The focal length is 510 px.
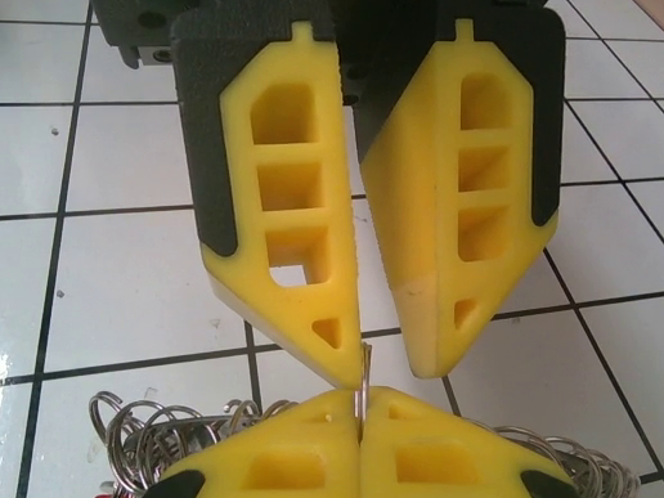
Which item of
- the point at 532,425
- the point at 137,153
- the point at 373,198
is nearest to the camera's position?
the point at 373,198

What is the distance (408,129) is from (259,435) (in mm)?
65

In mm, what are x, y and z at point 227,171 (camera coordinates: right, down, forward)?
(-17, -13, 83)

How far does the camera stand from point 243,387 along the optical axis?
0.256m

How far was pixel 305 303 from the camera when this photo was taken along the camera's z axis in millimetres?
88

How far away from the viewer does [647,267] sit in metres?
0.342

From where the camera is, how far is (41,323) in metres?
0.261

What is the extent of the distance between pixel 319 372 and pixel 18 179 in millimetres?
293

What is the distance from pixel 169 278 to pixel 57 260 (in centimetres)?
6.1

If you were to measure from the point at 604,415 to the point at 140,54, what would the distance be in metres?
0.283

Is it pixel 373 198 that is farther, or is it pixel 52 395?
pixel 52 395

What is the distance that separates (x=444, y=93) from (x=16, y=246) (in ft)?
0.905

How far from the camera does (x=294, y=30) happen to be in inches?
3.28

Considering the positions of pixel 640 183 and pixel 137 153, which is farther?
pixel 640 183

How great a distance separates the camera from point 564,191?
37.4 centimetres

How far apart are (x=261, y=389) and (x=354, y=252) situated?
18.6cm

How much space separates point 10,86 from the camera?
1.165 ft

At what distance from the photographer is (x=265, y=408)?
0.824 ft

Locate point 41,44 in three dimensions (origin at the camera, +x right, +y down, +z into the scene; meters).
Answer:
(-0.221, -0.156, 0.386)

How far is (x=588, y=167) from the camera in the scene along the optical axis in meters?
0.395

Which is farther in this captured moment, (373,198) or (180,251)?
(180,251)

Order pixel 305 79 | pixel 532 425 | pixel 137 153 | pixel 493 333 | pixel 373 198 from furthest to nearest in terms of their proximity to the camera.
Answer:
pixel 137 153 → pixel 493 333 → pixel 532 425 → pixel 373 198 → pixel 305 79

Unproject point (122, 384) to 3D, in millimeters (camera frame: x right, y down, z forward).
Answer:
(-100, 65, 249)
